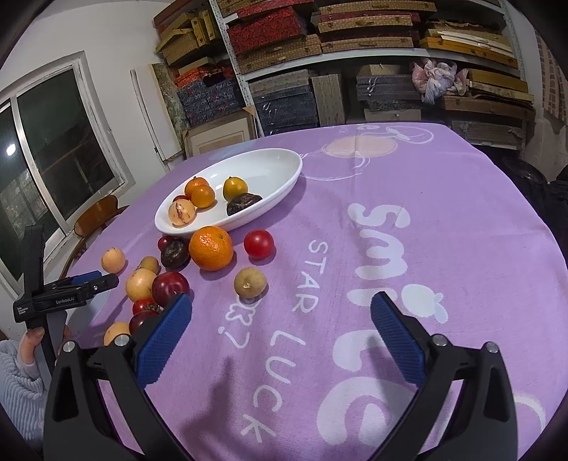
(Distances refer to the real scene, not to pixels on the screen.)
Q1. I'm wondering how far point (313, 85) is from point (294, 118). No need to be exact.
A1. 0.26 m

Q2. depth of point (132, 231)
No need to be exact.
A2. 0.41 m

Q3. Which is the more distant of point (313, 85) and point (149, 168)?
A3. point (149, 168)

